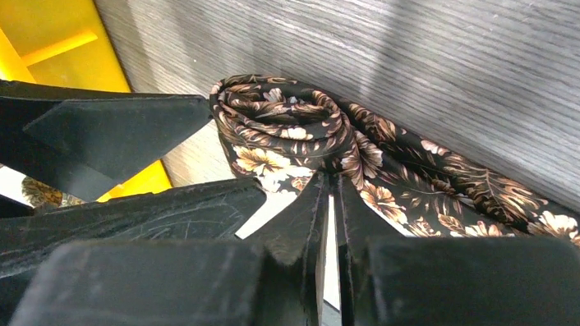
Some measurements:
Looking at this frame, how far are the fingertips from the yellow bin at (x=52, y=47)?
About 0.170 m.
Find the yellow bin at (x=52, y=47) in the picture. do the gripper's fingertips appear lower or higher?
Lower.
